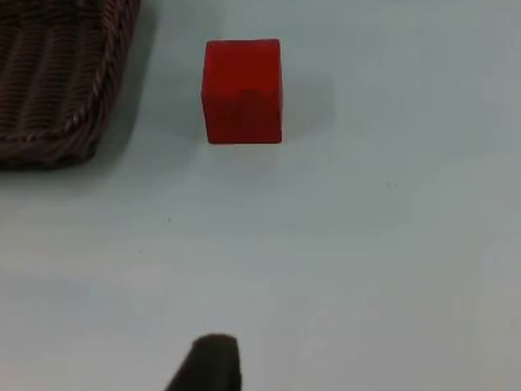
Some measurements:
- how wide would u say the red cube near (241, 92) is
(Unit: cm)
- 5.0cm
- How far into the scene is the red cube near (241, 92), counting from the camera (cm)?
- 48.3cm
